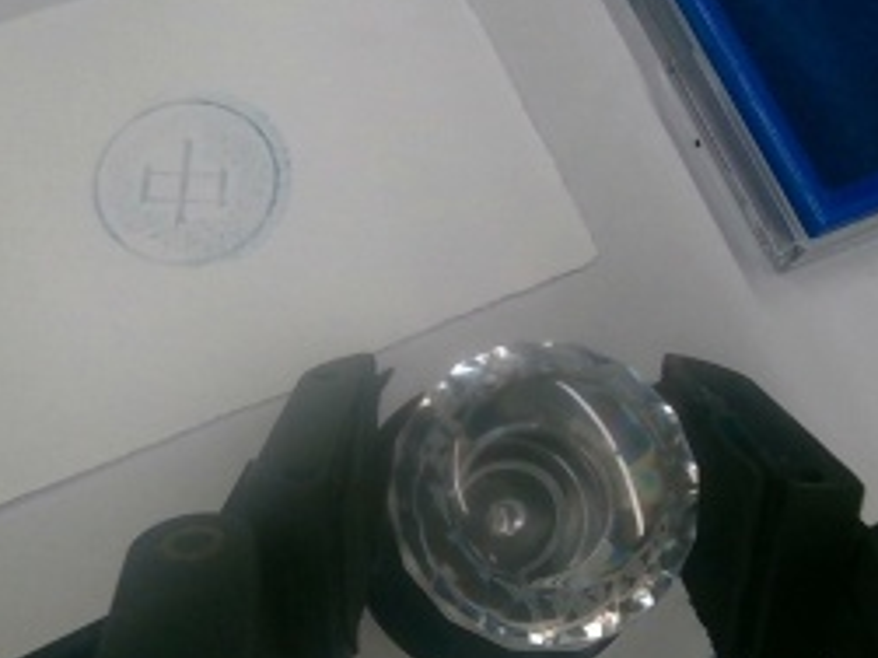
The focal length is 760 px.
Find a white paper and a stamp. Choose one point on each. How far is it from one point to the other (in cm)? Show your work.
White paper: at (43, 351), depth: about 15.3 cm
Stamp: at (194, 166), depth: about 16.4 cm
Difference across the image: about 4.9 cm
Depth difference = 16.4 - 15.3 = 1.1 cm
Total distance = sqrt(difference across the image^2 + depth difference^2) = sqrt(4.9^2 + 1.1^2) = 5.0 cm
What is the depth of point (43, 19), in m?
0.17
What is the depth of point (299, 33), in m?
0.17
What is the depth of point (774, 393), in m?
0.16
